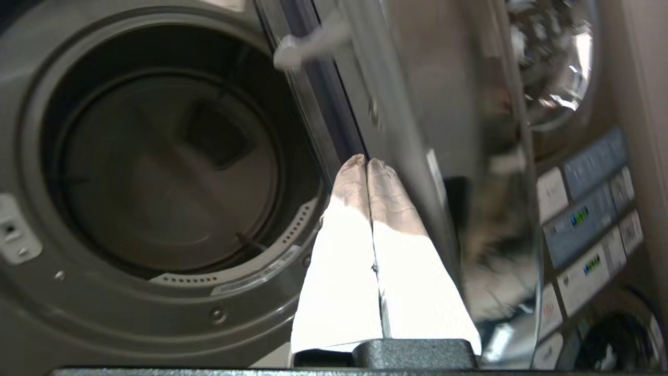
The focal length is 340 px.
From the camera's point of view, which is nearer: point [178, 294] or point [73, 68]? The closer one is point [73, 68].
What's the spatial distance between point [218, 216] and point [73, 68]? Approximately 64.3 cm.
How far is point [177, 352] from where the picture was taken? The depth is 47.3 cm.
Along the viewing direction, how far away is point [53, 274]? Somewhere near 42.5 cm.
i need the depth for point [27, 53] It's about 38.9 cm away.
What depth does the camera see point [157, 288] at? The depth is 49.3 cm.
